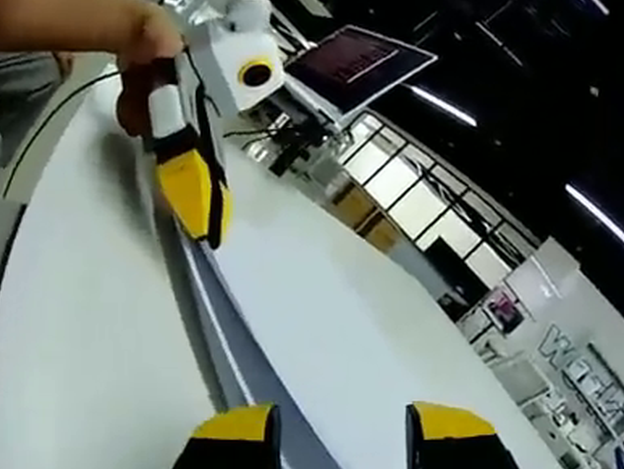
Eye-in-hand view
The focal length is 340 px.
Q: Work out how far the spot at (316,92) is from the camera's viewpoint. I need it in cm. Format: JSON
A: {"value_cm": 66.1}
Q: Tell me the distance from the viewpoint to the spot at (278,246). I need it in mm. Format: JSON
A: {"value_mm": 357}
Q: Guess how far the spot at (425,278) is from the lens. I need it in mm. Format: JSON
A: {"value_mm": 4925}
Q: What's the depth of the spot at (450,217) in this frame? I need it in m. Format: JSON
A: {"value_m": 5.361}
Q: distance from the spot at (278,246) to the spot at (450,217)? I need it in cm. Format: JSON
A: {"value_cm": 553.0}
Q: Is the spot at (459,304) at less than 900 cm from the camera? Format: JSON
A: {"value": true}
